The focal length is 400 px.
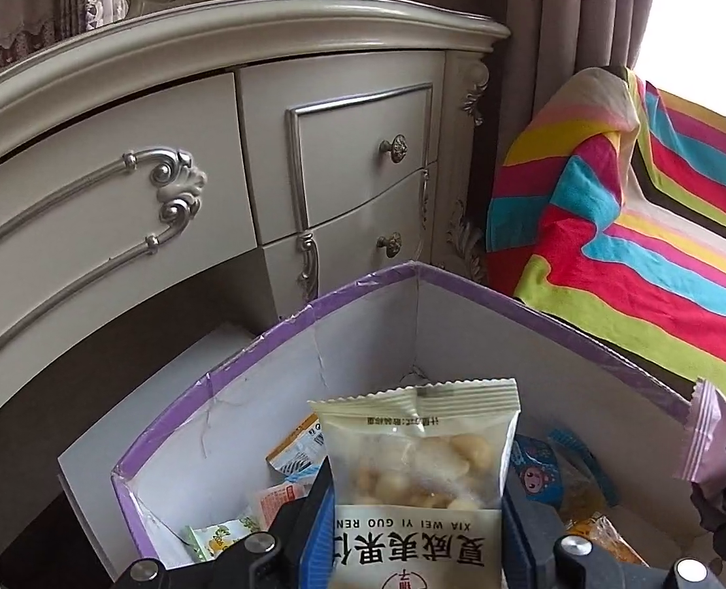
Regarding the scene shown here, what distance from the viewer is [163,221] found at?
0.267 metres

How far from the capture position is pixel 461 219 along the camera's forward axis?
57.0 cm

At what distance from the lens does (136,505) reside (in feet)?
0.499

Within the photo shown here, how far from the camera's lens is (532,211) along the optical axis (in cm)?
38.5

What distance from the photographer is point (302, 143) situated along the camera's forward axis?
30.7 cm

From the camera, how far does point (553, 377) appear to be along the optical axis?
0.789ft

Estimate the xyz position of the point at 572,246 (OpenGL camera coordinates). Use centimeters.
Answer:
(16.5, 4.4, -29.2)

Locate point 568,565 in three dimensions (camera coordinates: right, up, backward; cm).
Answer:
(4.1, -5.4, -6.0)

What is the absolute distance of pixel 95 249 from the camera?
23.6cm

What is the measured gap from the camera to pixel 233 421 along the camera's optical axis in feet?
0.743

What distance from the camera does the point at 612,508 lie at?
8.85 inches

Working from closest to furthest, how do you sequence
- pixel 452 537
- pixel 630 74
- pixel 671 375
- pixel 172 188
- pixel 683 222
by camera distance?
1. pixel 452 537
2. pixel 671 375
3. pixel 172 188
4. pixel 630 74
5. pixel 683 222

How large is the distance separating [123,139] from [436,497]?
27.1 centimetres

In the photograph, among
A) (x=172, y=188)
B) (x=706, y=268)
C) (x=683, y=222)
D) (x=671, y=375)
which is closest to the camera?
(x=671, y=375)

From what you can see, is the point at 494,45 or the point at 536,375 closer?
the point at 536,375

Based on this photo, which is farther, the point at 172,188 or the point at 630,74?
the point at 630,74

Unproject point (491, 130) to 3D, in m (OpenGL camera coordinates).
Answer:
(0.172, 0.239, -0.517)

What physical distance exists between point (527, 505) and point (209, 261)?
289 mm

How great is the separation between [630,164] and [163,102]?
0.517 m

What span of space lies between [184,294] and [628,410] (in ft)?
1.406

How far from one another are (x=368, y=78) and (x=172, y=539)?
14.75 inches

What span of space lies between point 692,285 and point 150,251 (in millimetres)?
466

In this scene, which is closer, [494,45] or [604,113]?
[604,113]
